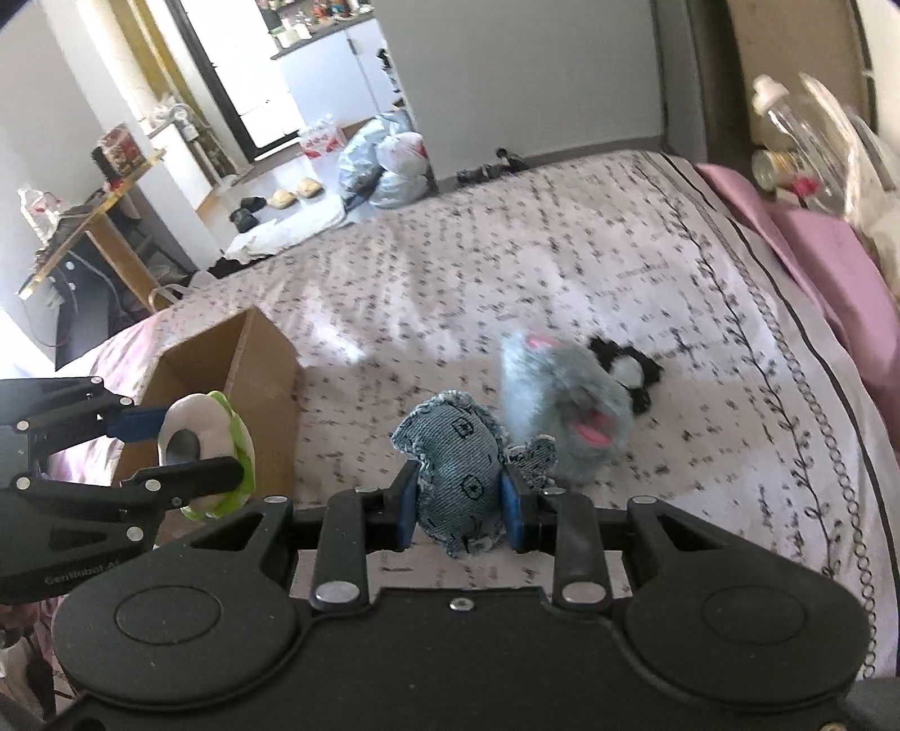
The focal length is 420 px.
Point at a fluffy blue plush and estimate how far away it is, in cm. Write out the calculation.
Location: (557, 392)
Edge pixels: (502, 351), (614, 454)
Span in the image = sqrt((614 - 502)**2 + (454 - 351)**2) = 152 px
Physical span ~ 9.9 cm
Depth = focal length * physical span / span in the image = 420 * 9.9 / 152 = 27.4 cm
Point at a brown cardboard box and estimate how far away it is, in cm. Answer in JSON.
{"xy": [245, 359], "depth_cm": 33.0}
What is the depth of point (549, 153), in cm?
140.4
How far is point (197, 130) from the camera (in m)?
2.27
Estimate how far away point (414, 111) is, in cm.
125.9
